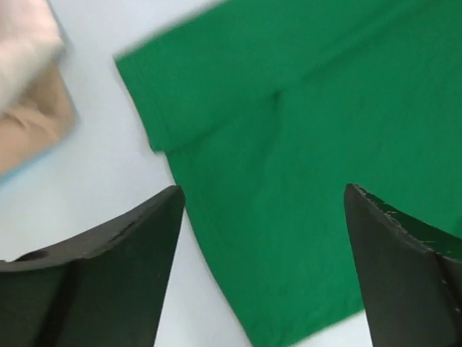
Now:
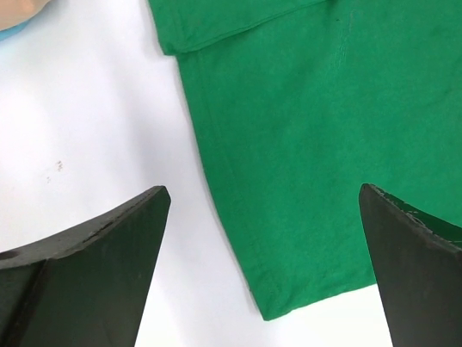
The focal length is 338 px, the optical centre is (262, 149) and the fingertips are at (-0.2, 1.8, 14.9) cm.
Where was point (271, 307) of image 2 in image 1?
out of view
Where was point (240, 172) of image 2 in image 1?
[226, 238]
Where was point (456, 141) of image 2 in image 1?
[395, 185]
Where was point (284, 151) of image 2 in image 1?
[258, 214]
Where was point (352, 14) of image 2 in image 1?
[294, 101]
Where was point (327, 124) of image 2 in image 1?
[289, 187]
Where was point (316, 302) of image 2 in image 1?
[303, 338]
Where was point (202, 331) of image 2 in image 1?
out of view
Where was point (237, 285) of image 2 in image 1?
[236, 335]
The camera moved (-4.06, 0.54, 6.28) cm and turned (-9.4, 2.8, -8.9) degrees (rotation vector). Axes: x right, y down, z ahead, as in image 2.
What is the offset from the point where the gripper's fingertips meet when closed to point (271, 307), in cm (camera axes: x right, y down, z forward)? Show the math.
Match in image 1: out of view, so can't triangulate
Estimated depth ≈ 25.4 cm
Right of the camera ≈ 0.7 cm
Down from the camera ≈ 12.1 cm
From the fingertips = (right, down, depth) − fingertips = (0.7, 12.1, 25.4) − (-0.2, 1.8, 14.9) = (0.9, 10.3, 10.5) cm
Is that point where the fingertips would close? no
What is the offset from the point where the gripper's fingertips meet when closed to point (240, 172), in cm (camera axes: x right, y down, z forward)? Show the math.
Match in image 1: (226, 238)
Lens distortion: small
Corrected for the turn = (226, 238) rotated by (9.4, -2.8, 8.9) degrees = (202, 174)
Disparity in x = 202 − 240 = -38 px
Pixels from centre = 202 − 262 = -60 px
Depth = (focal length × move right − pixels from centre × move ahead) ÷ disparity = (338 × (-4.06) − (-60) × 6.28) ÷ (-38) = (-1372.28 − (-376.8)) ÷ (-38) = -995.48 ÷ (-38) = 26.2 cm
Right of the camera = (x − centre x) × depth ÷ focal length = (240 − 262) × 26.2 ÷ 338 = -1.7 cm
Down from the camera = (y − centre y) × depth ÷ focal length = (172 − 149) × 26.2 ÷ 338 = 1.8 cm
From the fingertips = (right, down, depth) − fingertips = (-1.7, 1.8, 26.2) − (-0.2, 1.8, 14.9) = (-1.5, 0.0, 11.3) cm
Is that point where the fingertips would close? no
